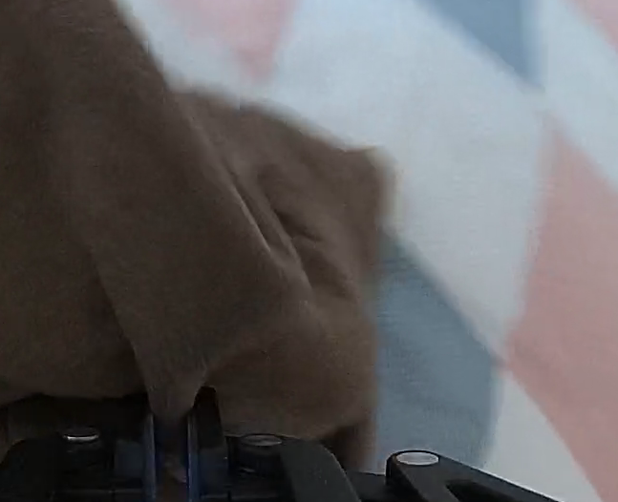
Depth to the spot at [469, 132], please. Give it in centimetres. 29.7 centimetres
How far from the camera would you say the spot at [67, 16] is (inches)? 4.2 inches
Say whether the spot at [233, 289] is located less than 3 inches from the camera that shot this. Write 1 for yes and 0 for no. 0
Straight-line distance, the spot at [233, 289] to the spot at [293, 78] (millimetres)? 184 millimetres
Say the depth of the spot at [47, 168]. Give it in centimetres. 11.1 centimetres
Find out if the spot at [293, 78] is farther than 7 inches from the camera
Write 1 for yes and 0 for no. 1
